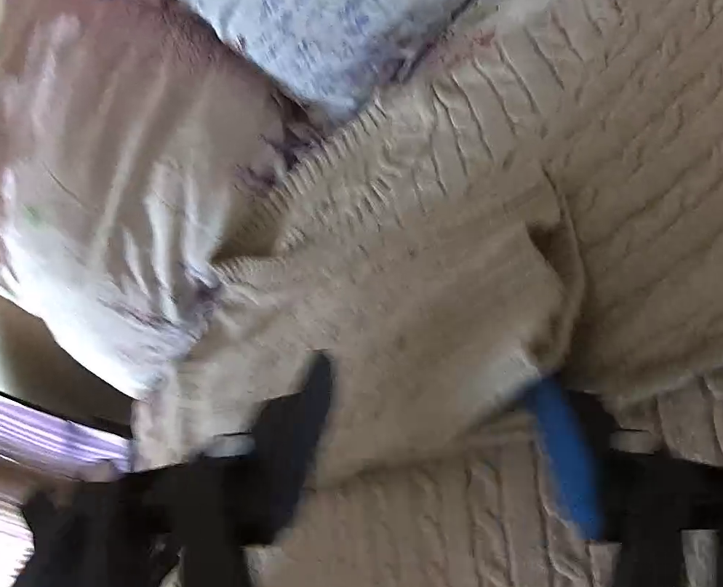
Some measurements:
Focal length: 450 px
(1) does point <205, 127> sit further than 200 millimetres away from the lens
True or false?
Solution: True
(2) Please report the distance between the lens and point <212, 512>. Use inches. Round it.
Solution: 3 inches
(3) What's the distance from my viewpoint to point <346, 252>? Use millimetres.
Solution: 248 millimetres
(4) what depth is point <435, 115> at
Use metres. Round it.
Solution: 0.21 metres
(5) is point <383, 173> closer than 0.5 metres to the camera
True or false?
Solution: True
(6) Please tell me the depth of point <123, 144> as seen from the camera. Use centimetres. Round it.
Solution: 30 centimetres
